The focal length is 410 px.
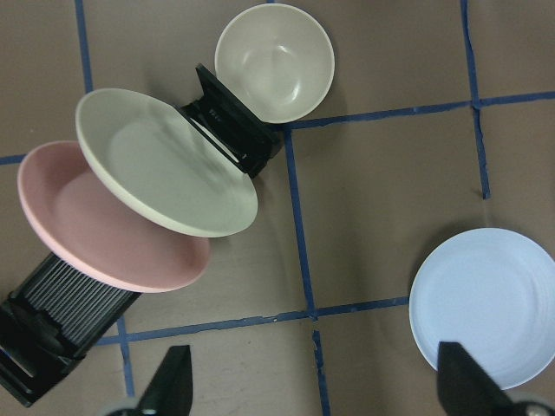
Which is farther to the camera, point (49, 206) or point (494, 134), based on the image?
point (494, 134)

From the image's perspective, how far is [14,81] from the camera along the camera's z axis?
1.640ft

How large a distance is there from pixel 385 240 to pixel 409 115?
0.534 feet

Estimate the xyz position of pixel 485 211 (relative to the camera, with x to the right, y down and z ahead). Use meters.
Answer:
(0.259, 0.006, 0.523)

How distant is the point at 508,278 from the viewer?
1.710ft

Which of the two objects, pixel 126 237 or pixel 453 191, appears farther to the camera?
pixel 453 191

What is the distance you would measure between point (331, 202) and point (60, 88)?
0.367 meters

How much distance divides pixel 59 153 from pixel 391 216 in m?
0.383

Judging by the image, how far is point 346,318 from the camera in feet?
1.712

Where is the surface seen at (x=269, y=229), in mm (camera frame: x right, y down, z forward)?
(-20, 28, 516)

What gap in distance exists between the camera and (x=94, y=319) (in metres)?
0.499

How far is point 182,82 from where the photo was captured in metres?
0.508

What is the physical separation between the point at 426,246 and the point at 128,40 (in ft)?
1.500

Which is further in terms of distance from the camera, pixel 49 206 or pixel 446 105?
pixel 446 105

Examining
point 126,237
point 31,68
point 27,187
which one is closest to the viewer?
point 27,187

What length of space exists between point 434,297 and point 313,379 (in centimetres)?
18.7

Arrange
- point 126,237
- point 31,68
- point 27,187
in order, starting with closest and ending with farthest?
point 27,187 → point 126,237 → point 31,68

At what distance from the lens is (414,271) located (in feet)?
1.716

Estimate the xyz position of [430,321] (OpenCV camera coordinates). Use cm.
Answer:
(18.7, 14.7, 51.9)

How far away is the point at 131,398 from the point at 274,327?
204 mm

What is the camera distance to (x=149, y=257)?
0.403 meters

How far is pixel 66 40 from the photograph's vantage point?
19.73 inches

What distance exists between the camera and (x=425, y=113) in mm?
519
